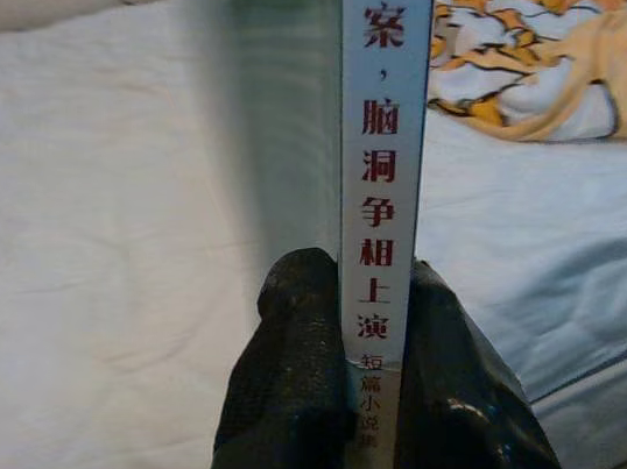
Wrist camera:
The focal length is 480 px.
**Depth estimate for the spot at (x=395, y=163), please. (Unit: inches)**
It's 2.4 inches away.

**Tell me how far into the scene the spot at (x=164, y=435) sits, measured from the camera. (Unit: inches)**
It's roughly 11.8 inches from the lens.

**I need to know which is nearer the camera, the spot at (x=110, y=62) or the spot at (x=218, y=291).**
The spot at (x=218, y=291) is closer.

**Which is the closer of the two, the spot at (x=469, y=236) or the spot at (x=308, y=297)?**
I'd say the spot at (x=308, y=297).

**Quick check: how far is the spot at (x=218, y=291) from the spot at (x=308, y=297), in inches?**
About 12.0 inches apart.

